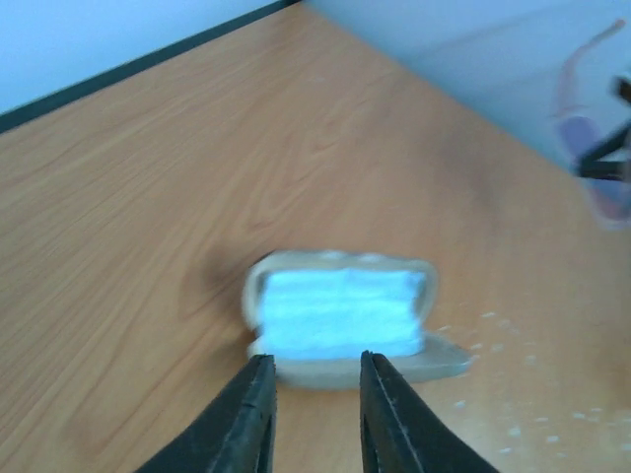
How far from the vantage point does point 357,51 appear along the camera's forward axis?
2.091 feet

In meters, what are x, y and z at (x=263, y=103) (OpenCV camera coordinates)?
(-0.056, -0.155, 0.447)

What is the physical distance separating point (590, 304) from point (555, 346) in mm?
114

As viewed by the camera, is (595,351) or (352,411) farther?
(595,351)

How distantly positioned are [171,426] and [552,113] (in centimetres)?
74.7

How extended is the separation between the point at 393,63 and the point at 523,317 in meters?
0.478

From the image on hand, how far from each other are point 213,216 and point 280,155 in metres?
0.116

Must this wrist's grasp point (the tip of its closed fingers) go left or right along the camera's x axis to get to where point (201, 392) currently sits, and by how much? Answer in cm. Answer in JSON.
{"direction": "left", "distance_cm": 7.0}

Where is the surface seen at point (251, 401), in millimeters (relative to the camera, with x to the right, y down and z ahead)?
(-11, 30, 71)

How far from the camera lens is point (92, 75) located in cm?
38.5

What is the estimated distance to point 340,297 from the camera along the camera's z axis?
298mm

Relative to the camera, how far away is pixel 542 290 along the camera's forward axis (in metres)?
0.436

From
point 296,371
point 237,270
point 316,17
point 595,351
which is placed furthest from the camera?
point 316,17

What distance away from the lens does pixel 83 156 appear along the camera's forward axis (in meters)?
0.309

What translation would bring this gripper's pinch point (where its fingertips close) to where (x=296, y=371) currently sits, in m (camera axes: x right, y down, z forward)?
(-0.011, 0.043, 0.130)

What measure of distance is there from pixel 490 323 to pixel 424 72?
51.8 centimetres

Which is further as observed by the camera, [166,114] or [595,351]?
[595,351]

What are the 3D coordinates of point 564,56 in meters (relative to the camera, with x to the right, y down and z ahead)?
(0.407, -0.292, 0.615)

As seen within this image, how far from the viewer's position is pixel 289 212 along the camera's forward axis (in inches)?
14.13

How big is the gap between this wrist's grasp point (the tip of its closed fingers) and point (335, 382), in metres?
0.141

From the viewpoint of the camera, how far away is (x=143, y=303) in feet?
0.845

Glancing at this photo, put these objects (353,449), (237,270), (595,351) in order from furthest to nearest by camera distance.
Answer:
(595,351), (237,270), (353,449)

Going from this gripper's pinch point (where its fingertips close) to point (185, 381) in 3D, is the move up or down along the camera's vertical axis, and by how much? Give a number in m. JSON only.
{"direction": "down", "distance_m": 0.055}

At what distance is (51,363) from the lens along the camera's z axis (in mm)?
217

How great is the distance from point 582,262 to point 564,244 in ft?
0.102

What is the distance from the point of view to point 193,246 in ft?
0.979
